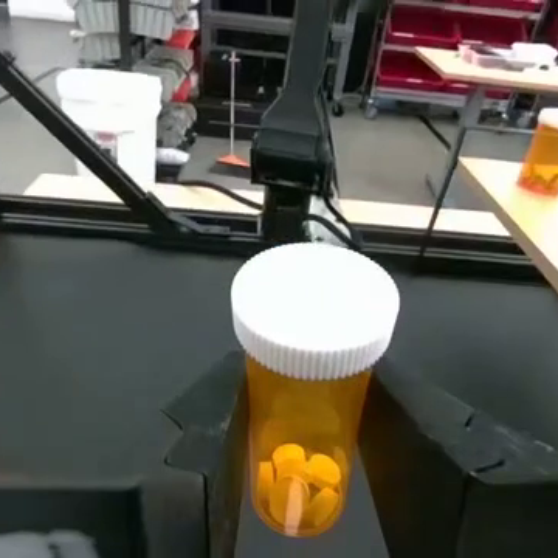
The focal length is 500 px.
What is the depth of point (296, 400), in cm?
8.3
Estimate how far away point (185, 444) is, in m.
0.064
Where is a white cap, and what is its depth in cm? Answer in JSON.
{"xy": [313, 295], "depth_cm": 8.2}
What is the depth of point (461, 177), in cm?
50.1
